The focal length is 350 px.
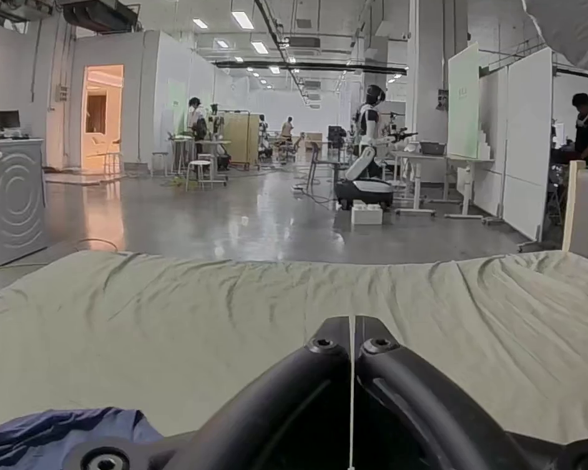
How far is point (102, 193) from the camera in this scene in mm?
4972

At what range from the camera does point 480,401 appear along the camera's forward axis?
53.5 cm

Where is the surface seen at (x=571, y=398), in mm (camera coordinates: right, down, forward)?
(476, 331, 476)

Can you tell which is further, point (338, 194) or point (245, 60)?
point (245, 60)

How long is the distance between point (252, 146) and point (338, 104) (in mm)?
1987

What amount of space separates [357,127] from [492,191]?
183.6cm

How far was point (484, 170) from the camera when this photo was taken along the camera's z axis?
152.37 inches

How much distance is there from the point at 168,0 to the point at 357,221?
263.41 inches

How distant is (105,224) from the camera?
352.0 centimetres

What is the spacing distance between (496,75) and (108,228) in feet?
15.097

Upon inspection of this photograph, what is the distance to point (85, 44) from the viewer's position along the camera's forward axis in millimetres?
6130

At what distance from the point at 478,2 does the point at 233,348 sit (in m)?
7.372

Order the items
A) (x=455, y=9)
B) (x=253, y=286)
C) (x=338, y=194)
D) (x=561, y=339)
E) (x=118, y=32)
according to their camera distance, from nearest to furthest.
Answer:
(x=561, y=339) → (x=253, y=286) → (x=338, y=194) → (x=455, y=9) → (x=118, y=32)

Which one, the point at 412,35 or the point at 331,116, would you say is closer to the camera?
the point at 412,35

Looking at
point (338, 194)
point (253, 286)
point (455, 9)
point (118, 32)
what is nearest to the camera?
point (253, 286)

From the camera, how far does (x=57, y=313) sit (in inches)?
31.12

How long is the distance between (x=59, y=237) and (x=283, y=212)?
8.375ft

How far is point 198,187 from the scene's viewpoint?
5.767 m

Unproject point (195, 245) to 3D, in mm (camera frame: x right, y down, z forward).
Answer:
(-859, 113, 3075)

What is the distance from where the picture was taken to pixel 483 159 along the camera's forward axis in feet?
11.703

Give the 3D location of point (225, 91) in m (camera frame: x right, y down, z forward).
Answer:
(-1.503, -2.939, 6.963)

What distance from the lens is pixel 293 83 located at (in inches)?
274.26

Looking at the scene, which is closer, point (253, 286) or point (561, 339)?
point (561, 339)
